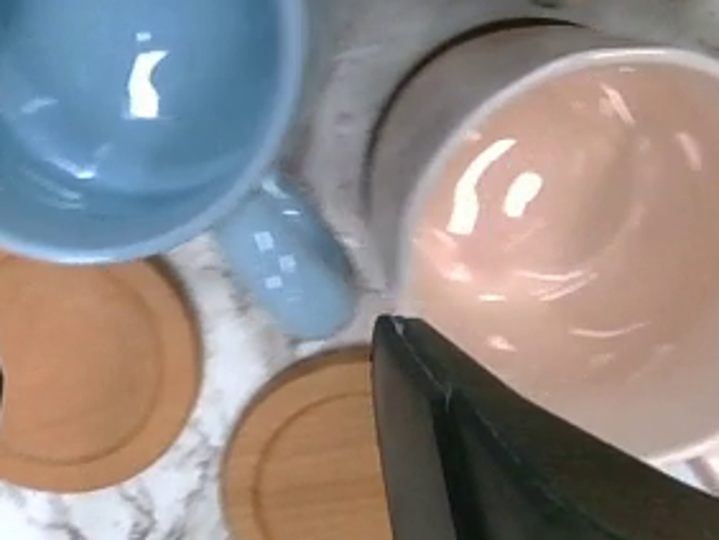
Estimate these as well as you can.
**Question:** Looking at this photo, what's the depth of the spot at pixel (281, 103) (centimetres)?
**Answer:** 19.5 cm

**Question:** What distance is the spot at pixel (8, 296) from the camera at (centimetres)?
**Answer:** 29.1 cm

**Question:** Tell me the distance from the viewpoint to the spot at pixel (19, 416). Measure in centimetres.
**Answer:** 30.2 cm

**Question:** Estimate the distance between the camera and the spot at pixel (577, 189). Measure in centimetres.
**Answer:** 28.4 cm

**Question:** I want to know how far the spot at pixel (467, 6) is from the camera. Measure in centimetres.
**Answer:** 28.1 cm

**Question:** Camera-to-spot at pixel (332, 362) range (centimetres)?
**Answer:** 30.3 cm

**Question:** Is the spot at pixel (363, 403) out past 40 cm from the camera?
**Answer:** nope

